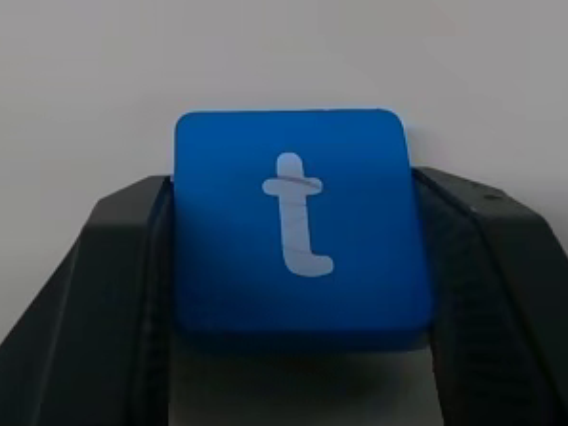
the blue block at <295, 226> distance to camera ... 3.7 inches
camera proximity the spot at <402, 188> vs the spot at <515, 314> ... the spot at <515, 314>
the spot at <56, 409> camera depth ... 2.4 inches
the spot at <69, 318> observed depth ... 2.6 inches
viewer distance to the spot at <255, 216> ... 3.7 inches
